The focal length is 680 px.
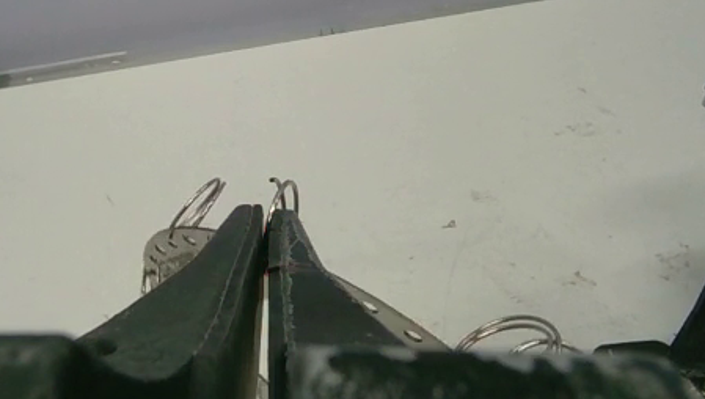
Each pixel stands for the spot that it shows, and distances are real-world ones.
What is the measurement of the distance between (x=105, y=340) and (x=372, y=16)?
71.1 cm

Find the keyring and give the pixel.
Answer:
(170,255)

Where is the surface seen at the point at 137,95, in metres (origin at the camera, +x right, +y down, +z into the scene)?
(-0.212, -0.102, 0.646)

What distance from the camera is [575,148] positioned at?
57.2 centimetres

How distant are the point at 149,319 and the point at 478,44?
0.638m

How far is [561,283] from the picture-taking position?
47.7cm

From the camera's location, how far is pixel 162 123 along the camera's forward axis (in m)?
0.613

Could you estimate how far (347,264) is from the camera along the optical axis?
49.3 cm

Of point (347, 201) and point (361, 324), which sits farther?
point (347, 201)

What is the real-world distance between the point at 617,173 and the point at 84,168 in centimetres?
43.9

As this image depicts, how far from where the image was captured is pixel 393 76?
2.130 feet

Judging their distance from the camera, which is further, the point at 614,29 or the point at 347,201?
the point at 614,29

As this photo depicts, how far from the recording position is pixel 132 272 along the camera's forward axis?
19.35 inches

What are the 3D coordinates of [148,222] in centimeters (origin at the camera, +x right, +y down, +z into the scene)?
(-16.1, 1.8, 52.7)

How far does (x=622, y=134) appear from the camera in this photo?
22.83 inches

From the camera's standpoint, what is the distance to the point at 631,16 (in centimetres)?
70.6

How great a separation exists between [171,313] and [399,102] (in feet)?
1.798
